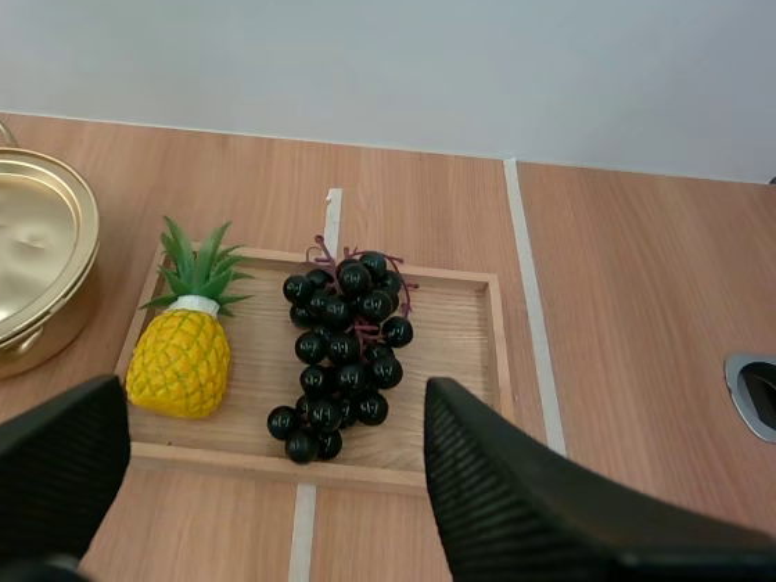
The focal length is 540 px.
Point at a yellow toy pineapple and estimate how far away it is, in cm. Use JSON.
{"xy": [176, 377], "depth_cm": 30.8}
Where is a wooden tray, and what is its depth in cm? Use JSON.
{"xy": [457, 318], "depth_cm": 40.3}
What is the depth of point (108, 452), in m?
0.108
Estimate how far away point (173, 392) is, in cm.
30.6
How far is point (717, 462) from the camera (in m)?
0.360
